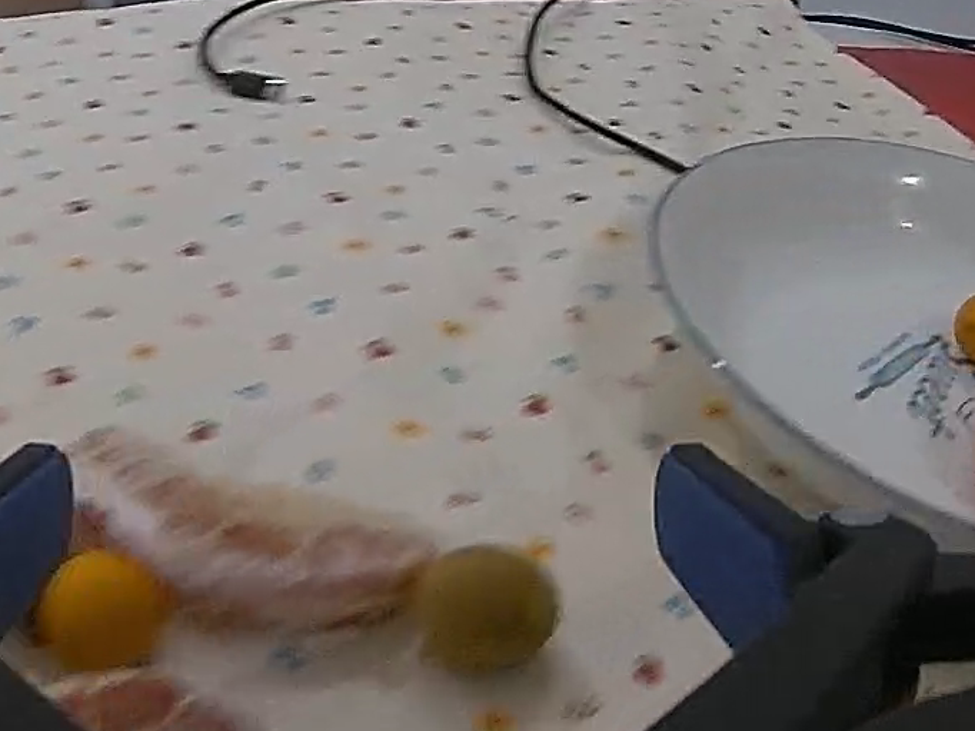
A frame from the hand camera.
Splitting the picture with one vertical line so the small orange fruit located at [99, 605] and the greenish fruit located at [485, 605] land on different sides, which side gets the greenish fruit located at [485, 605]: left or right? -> right
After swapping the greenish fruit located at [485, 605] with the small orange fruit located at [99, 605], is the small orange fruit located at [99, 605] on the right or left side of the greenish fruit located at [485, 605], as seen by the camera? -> right
